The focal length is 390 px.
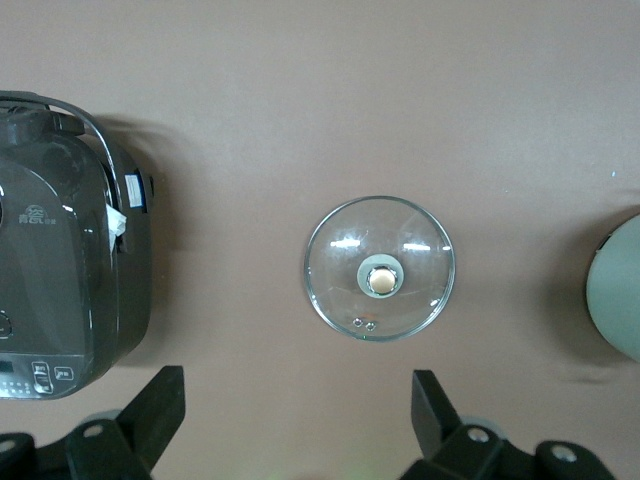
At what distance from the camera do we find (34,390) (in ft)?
1.584

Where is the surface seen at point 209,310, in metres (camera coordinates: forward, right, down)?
(0.650, -0.191, 0.111)

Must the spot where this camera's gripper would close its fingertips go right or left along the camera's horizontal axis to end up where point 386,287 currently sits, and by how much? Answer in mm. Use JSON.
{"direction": "right", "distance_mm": 103}

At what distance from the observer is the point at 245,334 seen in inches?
25.75

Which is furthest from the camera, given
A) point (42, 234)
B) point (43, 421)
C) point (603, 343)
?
point (43, 421)

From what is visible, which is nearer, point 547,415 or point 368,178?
point 368,178

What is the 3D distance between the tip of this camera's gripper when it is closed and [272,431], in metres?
0.589

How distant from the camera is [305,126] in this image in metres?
0.593

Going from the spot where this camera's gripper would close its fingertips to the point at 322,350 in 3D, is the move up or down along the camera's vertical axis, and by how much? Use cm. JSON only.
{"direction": "down", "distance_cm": 11.7}

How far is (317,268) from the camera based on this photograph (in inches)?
24.66

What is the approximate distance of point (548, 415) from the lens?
653 millimetres

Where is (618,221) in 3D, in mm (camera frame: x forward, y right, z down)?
(595, 457, -35)

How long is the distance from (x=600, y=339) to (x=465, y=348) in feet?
0.712

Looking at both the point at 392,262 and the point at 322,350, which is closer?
the point at 392,262

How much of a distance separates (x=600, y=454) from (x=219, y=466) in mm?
666

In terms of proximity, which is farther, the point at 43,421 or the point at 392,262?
the point at 43,421

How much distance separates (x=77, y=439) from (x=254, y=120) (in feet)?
1.807

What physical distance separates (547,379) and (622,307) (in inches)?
7.34

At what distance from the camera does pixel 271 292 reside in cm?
64.0

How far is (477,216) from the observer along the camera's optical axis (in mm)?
604

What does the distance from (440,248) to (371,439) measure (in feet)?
1.168

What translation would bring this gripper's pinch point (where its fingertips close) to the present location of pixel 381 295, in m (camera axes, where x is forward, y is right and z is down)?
(0.414, 0.097, 0.014)

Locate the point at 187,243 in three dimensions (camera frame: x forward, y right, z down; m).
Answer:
(0.632, -0.221, -0.001)

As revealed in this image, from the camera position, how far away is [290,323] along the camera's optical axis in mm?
647

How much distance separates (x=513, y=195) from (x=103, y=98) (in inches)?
25.74

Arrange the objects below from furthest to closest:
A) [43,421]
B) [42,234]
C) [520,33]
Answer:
[43,421], [520,33], [42,234]

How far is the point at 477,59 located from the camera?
22.26 inches
